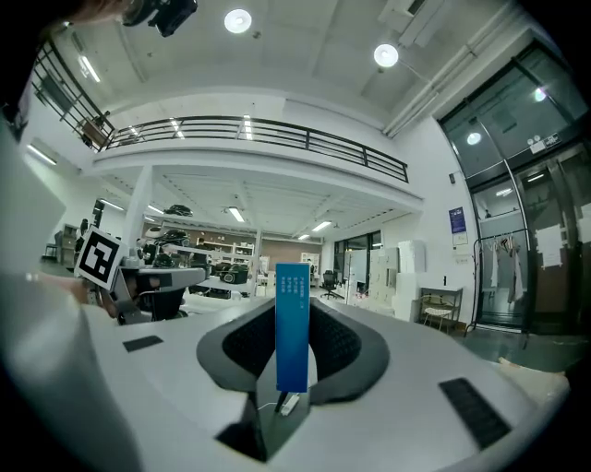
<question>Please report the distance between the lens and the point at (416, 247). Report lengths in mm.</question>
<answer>2200 millimeters</answer>
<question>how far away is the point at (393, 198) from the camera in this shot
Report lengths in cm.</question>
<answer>219.2 centimeters</answer>
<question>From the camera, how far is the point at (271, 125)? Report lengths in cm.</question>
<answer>219.4 centimeters</answer>
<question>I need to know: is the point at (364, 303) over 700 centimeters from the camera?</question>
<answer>no</answer>
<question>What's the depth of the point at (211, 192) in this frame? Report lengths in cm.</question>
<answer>286.6 centimeters</answer>
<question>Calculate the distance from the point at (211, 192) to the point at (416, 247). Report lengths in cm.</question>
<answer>449.2 centimeters</answer>
